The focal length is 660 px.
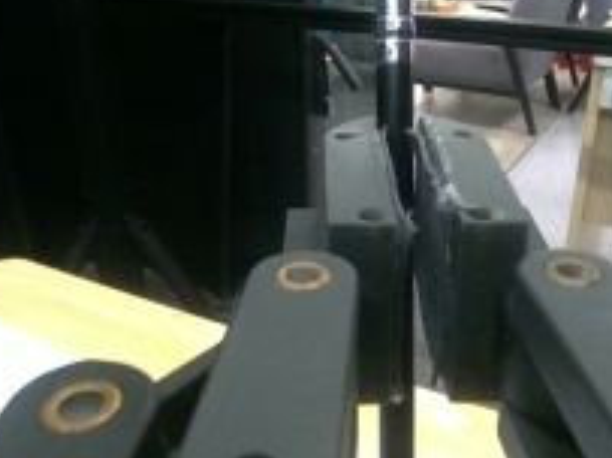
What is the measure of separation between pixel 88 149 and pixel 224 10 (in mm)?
458

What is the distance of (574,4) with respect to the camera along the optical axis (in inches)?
127.65

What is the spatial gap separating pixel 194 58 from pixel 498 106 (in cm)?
261.9

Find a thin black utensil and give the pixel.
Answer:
(396, 1)

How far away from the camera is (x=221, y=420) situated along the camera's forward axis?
0.055m

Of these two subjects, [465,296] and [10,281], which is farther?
[10,281]

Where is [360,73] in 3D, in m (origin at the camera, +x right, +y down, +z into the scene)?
(0.140, -0.394, 1.639)

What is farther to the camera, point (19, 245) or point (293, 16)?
point (19, 245)

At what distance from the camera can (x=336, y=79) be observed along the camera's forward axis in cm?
163.3

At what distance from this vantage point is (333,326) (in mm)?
67

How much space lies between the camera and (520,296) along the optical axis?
73 mm

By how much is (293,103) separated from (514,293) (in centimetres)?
142.0

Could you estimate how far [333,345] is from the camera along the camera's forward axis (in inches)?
2.51

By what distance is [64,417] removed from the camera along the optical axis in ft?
0.195

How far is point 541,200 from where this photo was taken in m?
2.379

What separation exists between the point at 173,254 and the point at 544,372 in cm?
158.5

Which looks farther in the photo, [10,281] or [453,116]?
[453,116]

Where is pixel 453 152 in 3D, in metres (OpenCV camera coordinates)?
(0.022, -0.011, 0.095)
